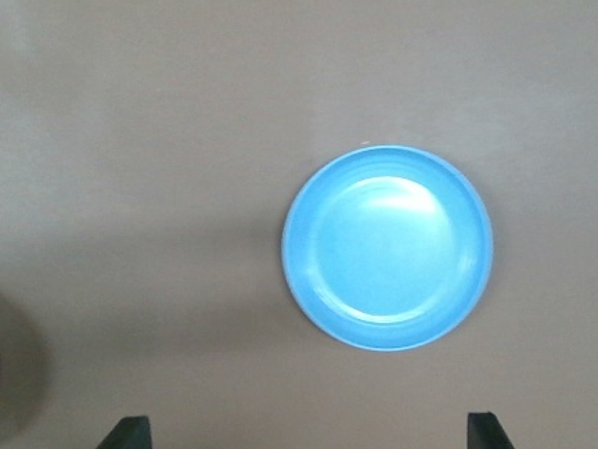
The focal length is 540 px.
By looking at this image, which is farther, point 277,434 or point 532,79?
point 277,434

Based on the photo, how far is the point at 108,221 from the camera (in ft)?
1.832

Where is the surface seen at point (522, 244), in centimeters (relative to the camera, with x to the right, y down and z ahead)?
(22.4, 2.0, 51.8)

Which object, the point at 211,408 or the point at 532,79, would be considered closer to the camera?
the point at 532,79

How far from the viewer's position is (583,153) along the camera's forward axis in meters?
0.505

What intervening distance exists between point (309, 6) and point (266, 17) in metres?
0.043

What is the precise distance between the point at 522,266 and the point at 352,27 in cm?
29.1

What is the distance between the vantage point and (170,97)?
1.776ft

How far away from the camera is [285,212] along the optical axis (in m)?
0.539

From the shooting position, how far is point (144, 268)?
0.559 meters

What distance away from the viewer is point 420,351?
21.12 inches

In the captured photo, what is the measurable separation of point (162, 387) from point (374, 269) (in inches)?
9.93

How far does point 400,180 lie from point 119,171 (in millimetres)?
281

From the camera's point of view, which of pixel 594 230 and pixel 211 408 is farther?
pixel 211 408

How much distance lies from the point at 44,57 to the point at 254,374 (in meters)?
0.380

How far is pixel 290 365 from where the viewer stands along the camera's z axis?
551 millimetres

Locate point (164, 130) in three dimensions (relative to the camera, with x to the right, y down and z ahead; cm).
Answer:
(-13.3, -9.3, 54.5)

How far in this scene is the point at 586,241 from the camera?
51.1 cm

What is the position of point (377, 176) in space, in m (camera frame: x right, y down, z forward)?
(0.077, -0.047, 0.522)

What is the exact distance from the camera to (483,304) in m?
0.526

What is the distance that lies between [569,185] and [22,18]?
56.4 centimetres
